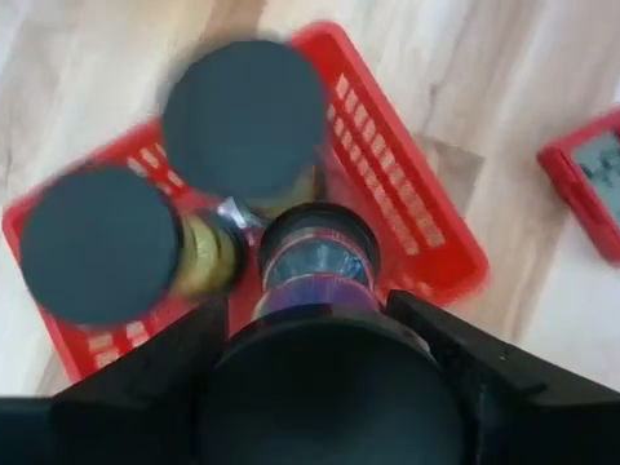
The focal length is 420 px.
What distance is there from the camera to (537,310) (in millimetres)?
201

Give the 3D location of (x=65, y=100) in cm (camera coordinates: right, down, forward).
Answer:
(-13.5, -7.3, 21.9)

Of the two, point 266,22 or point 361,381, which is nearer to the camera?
point 361,381

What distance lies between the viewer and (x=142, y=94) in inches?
8.54

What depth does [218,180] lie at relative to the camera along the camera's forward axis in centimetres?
10.7

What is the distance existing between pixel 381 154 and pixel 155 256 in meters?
0.098

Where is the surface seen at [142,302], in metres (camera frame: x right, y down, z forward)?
(-0.043, 0.018, 0.105)

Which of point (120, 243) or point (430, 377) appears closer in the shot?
point (430, 377)

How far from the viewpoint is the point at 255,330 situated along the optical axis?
68mm

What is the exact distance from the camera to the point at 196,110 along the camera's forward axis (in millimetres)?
108

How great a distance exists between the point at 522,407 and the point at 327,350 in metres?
0.028

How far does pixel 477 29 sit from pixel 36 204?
0.686ft

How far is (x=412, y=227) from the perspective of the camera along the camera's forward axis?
173 mm

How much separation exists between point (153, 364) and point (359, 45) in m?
0.195

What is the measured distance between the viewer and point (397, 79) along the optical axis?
212 mm

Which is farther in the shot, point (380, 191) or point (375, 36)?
point (375, 36)

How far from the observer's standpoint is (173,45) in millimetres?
218

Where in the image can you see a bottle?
(308, 258)
